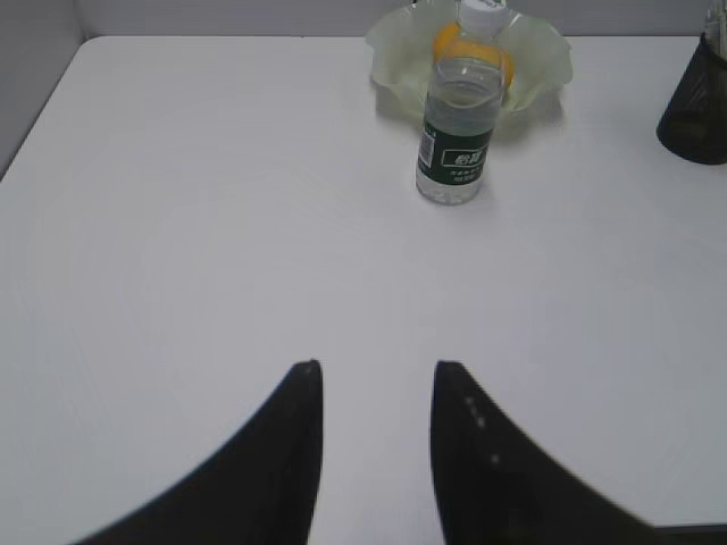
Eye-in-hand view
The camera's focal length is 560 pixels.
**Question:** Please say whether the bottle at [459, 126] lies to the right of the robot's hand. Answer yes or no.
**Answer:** Yes

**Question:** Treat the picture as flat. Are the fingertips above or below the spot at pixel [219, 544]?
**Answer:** In the picture, the fingertips are above the spot at pixel [219, 544].

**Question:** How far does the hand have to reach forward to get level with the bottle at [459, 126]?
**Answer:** Around 34.0 centimetres forward.

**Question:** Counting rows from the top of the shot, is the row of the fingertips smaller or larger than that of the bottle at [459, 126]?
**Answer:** The row number is larger for the fingertips.

